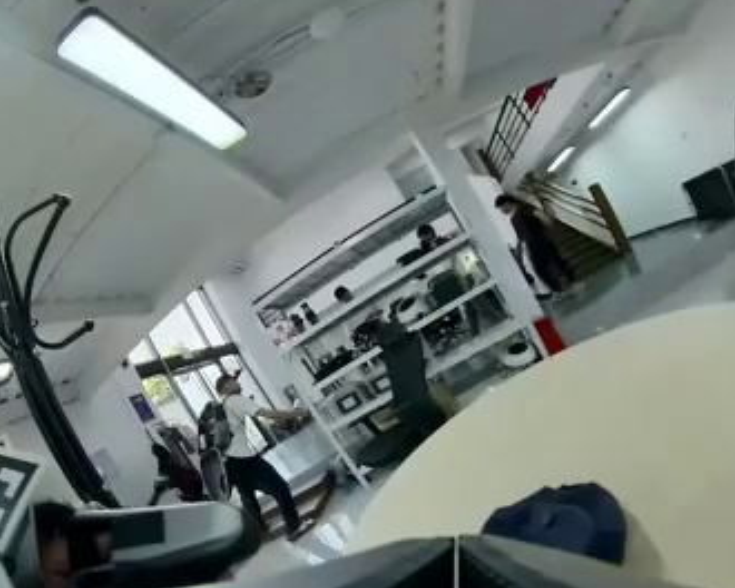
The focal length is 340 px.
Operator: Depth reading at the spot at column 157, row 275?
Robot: 3.48 m
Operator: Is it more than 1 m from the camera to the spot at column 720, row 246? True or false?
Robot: true
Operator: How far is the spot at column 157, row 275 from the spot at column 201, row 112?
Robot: 2.33 m
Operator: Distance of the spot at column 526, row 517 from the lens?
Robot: 0.29 m
